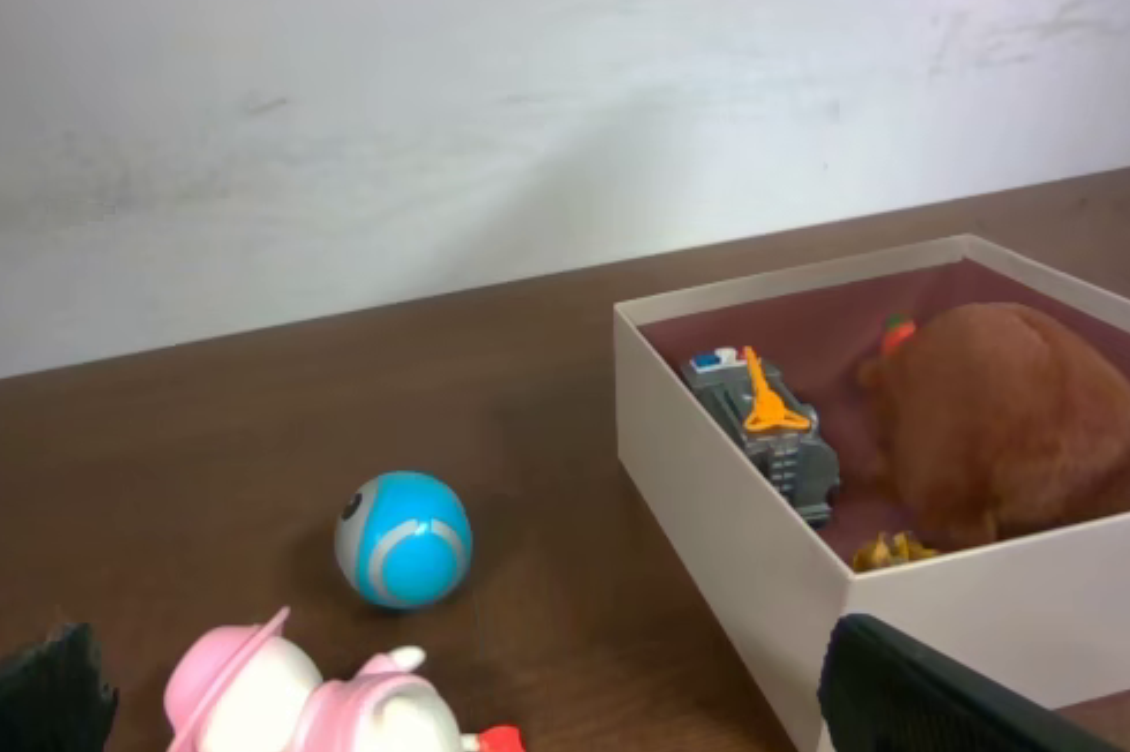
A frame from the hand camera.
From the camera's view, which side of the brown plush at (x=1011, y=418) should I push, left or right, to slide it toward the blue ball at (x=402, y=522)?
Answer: Right
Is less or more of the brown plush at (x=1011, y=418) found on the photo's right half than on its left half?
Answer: More
